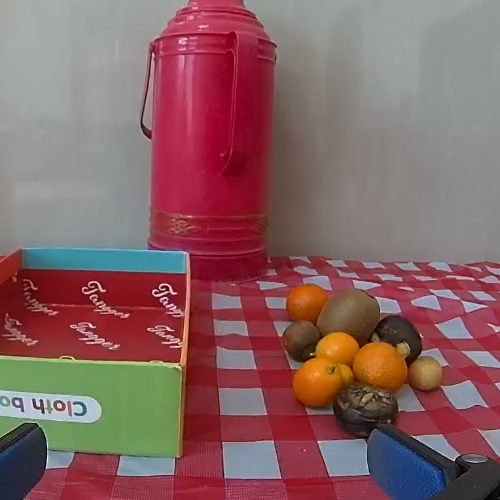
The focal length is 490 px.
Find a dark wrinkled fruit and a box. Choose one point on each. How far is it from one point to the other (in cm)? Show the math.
Dark wrinkled fruit: pixel (359, 406), depth ~ 27.3 cm
Box: pixel (72, 341), depth ~ 38.3 cm
Offset in the image plane ~ 20.1 cm
Depth offset = 38.3 - 27.3 = 11.0 cm
Total distance = sqrt(offset in the image plane**2 + depth offset**2) = sqrt(20.1**2 + 11.0**2) = 22.9 cm
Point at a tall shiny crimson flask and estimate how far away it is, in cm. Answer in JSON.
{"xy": [210, 60], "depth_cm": 46.6}
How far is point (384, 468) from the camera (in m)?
0.125
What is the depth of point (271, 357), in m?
0.381
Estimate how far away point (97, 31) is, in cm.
58.7
